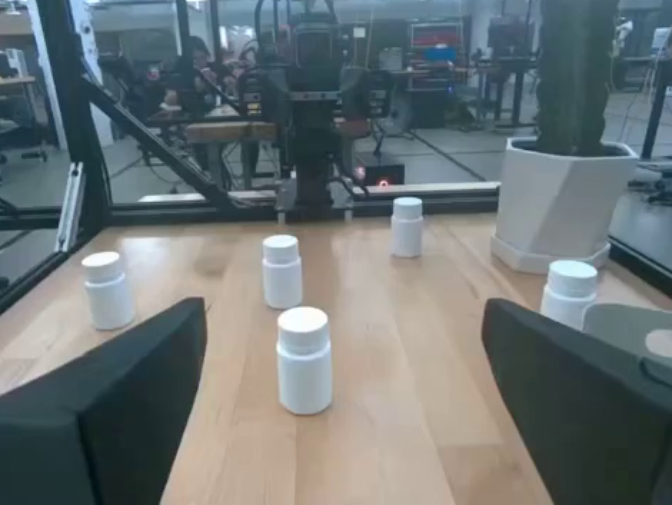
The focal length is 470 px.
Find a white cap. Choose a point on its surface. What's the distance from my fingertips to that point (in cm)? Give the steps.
Where the fingertips would meet: pixel (350, 326), depth: about 10.9 cm
White cap: pixel (302, 321), depth: about 33.2 cm
Ahead = object depth - fingertip depth = 33.2 - 10.9 = 22.3 cm
Right of the fingertips: about -1.3 cm
Down from the fingertips: about 3.4 cm
Straight-line distance = sqrt(ahead^2 + right^2 + down^2) = sqrt(22.3^2 + (-1.3)^2 + 3.4^2) = 22.6 cm
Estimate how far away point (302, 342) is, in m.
0.322
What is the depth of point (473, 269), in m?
0.560
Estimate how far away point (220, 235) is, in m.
0.712
